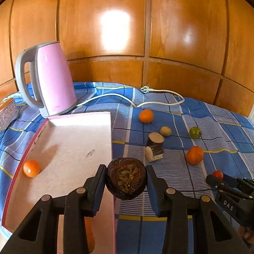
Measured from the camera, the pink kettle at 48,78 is 26.7 centimeters away.
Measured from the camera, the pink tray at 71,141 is 25.4 centimeters away.
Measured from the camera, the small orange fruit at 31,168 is 15.8 centimeters away.
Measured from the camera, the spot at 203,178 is 18.7 centimeters away.
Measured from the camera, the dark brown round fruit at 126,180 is 9.6 centimeters away.
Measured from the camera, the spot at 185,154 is 24.4 centimeters away.
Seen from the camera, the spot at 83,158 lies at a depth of 21.8 centimeters.
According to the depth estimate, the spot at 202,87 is 46.9 centimeters from the camera.
